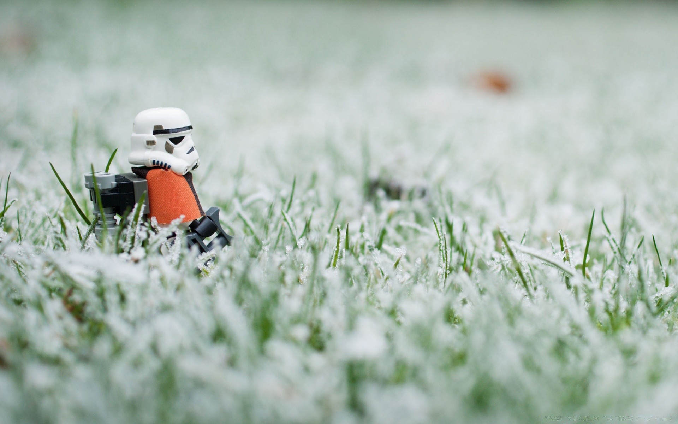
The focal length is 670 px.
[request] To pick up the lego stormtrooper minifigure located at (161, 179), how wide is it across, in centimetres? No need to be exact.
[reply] 2 cm.
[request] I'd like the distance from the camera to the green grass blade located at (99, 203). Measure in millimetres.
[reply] 126 mm.
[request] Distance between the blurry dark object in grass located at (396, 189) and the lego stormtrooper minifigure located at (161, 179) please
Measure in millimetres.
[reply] 83 mm.
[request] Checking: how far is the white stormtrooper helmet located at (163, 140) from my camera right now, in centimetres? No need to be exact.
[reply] 13 cm.
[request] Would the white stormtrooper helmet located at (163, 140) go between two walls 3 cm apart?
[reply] Yes.
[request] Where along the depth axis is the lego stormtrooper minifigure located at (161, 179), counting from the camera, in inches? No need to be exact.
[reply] 5 in.
